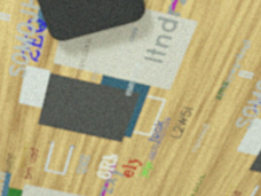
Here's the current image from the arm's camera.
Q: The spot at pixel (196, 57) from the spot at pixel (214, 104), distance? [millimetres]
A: ~45 millimeters
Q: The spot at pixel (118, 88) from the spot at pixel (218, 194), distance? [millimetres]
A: ~142 millimeters
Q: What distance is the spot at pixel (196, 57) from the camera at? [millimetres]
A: ~340 millimeters
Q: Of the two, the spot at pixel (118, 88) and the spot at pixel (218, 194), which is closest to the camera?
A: the spot at pixel (118, 88)
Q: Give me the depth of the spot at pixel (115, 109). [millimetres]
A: ~360 millimeters
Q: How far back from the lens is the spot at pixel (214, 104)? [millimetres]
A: ~363 millimeters
